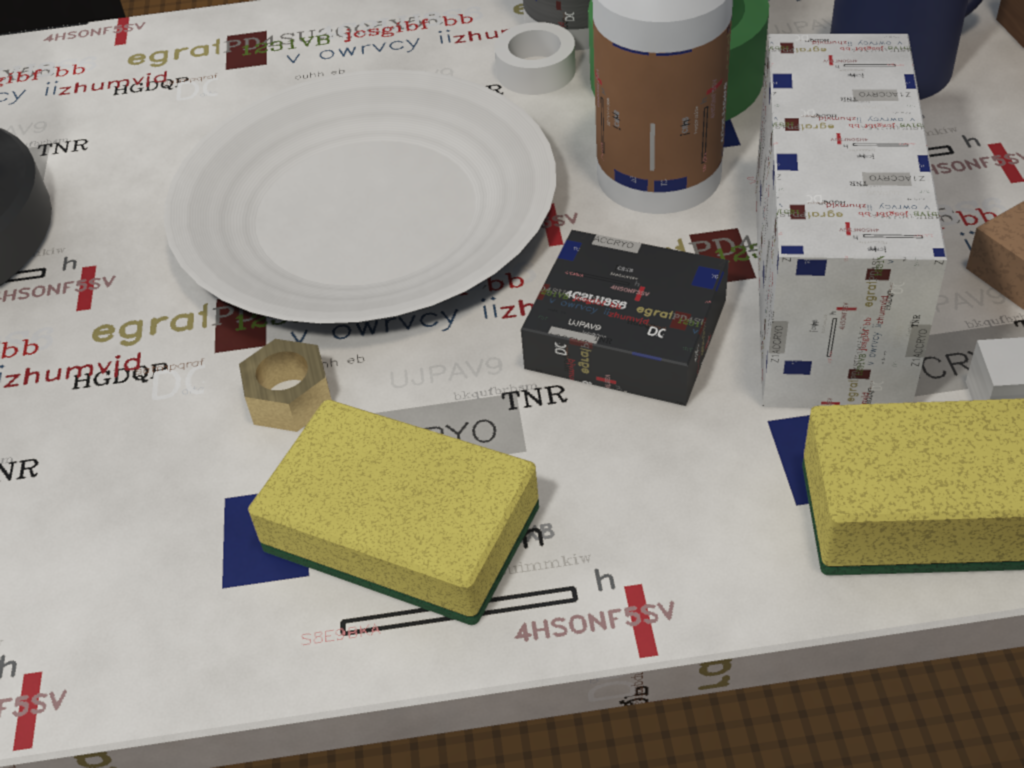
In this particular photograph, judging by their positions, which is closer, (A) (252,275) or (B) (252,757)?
(B) (252,757)

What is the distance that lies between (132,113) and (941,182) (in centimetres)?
47.8

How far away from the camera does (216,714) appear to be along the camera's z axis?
1.704ft

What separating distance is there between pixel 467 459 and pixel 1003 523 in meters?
0.218

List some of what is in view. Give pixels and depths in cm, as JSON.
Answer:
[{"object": "box", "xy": [844, 222], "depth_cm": 54.7}, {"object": "plate", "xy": [360, 196], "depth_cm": 72.4}]

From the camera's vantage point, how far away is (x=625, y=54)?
636mm

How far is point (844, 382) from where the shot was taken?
23.16 inches

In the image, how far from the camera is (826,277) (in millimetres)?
542

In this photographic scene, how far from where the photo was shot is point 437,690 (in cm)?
52.0

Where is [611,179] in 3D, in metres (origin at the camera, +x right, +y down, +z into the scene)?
(0.054, -0.110, 0.703)

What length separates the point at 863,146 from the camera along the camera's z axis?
57.9cm

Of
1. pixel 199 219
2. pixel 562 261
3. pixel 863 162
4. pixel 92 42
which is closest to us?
pixel 863 162

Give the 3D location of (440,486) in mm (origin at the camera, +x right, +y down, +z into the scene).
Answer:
(-30, 43, 549)

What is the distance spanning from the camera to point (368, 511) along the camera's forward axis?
54.3 cm

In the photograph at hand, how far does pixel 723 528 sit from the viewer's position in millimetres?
563

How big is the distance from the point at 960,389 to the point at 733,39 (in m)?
0.243

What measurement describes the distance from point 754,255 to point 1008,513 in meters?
0.215

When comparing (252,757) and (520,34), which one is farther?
(520,34)
